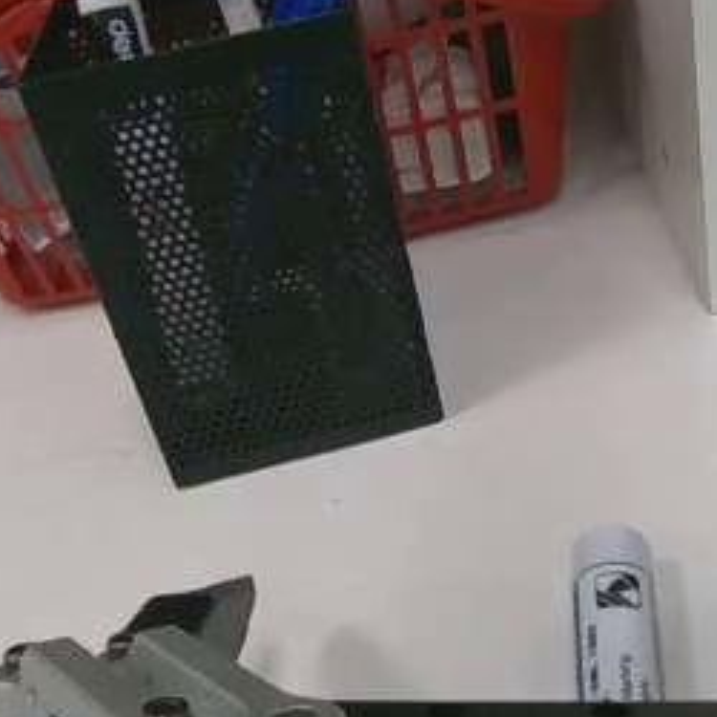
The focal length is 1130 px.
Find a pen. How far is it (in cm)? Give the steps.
Pixel: (618, 618)
Opposite edges: (574, 617), (654, 613)
Apparent size = sqrt((654 - 574)^2 + (617 - 613)^2) = 80 px
Physical size: about 1.5 cm
Distance = focal length * physical size / apparent size = 1130 * 1.5 / 80 = 21.2 cm
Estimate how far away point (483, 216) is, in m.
0.37
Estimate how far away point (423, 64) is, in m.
0.34
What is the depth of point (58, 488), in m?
0.30
